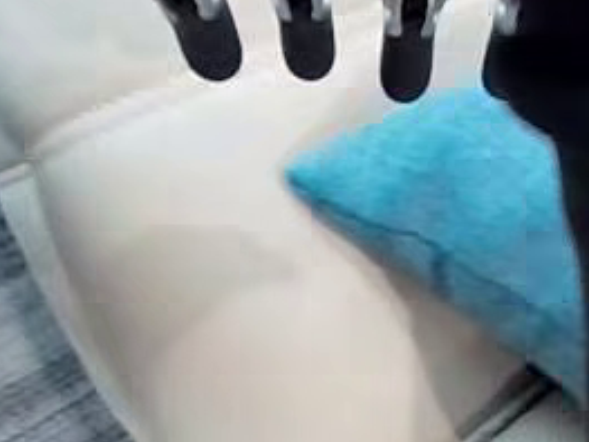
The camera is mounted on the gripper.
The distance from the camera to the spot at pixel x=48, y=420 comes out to 0.590 m.
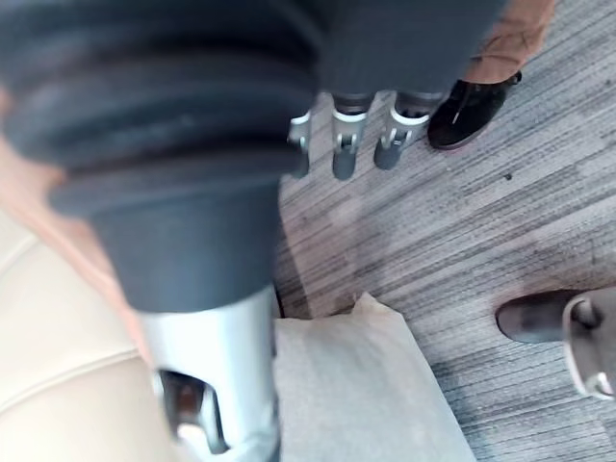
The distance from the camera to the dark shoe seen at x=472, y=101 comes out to 0.468 m.
